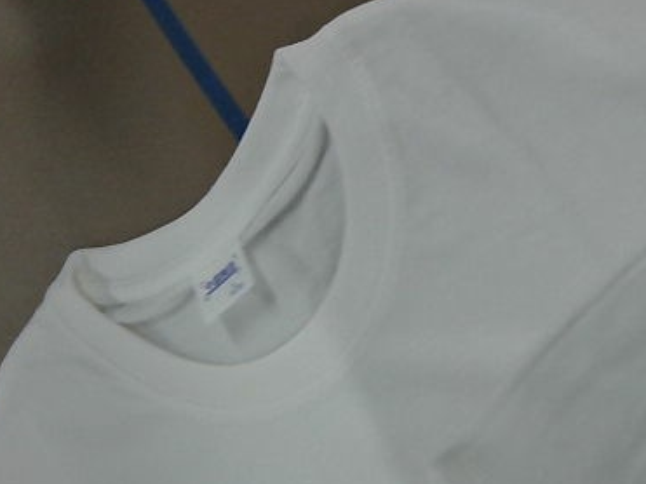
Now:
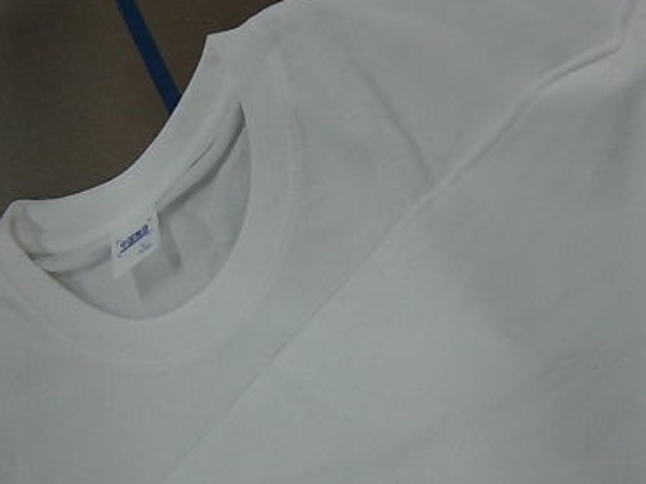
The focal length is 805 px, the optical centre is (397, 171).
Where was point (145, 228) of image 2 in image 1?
[231, 266]
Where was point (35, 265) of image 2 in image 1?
[107, 318]
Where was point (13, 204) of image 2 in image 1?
[71, 255]
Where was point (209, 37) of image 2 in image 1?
[278, 52]
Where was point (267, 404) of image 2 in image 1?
[395, 441]
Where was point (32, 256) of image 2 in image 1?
[102, 309]
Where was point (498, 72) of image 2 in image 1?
[621, 56]
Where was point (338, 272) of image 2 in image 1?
[459, 292]
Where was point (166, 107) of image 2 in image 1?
[232, 132]
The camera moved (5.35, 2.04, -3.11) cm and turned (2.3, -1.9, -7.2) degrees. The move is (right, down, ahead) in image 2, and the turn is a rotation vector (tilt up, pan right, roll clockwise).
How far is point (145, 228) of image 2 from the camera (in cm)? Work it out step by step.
Match in image 1: (231, 266)
Lens distortion: small
Without the rotation = (231, 266) rotated by (-2.3, 1.9, 7.2) degrees = (245, 278)
Shift in x = 245 - 145 = 100 px
Pixels from centre = 245 - 397 = -152 px
Depth = (focal length × move right - pixels from centre × move ahead) / shift = (805 × 5.35 - (-152) × (-3.11)) / 100 = (4306.75 - 472.72) / 100 = 3834.03 / 100 = 38.3 cm
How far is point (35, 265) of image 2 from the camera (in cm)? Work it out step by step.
Match in image 1: (107, 318)
Lens distortion: small
Without the rotation = (107, 318) rotated by (-2.3, 1.9, 7.2) degrees = (117, 314)
Shift in x = 117 - 35 = 82 px
Pixels from centre = 117 - 397 = -280 px
Depth = (focal length × move right - pixels from centre × move ahead) / shift = (805 × 5.35 - (-280) × (-3.11)) / 82 = (4306.75 - 870.8) / 82 = 3435.95 / 82 = 41.9 cm
